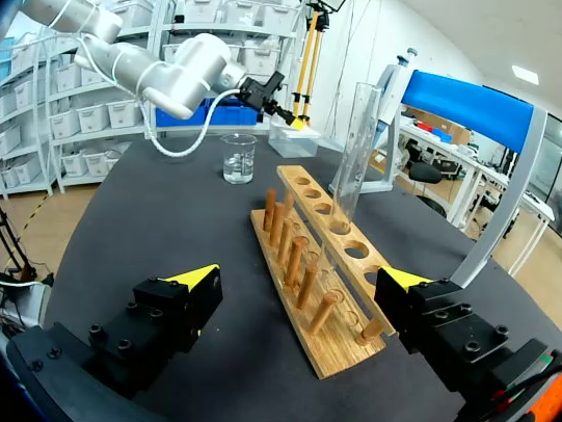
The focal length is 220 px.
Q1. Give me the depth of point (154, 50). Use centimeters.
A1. Approximately 111.1 centimeters

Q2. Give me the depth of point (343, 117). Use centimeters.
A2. Approximately 255.0 centimeters

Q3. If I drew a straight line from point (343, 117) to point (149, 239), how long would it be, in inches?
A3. Approximately 109.2 inches

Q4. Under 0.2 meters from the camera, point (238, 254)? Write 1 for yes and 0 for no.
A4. 0

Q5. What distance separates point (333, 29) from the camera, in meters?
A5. Approximately 1.825 meters

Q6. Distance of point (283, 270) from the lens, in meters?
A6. Approximately 0.237 meters

